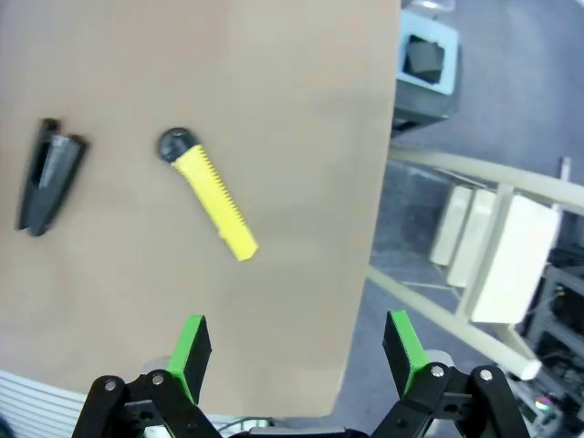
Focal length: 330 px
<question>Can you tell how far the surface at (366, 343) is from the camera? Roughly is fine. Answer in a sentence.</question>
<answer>It's roughly 145 cm from the lens.</answer>
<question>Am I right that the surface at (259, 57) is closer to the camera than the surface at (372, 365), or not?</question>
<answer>yep</answer>
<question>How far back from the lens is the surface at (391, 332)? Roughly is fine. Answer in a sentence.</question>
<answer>I'd estimate 13 cm.</answer>
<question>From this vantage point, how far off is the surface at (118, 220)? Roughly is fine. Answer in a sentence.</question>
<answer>The surface at (118, 220) sits about 31 cm away.</answer>
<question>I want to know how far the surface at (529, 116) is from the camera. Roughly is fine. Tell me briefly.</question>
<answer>133 cm, roughly.</answer>
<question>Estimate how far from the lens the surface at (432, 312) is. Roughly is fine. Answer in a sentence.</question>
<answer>I'd say 79 cm.</answer>
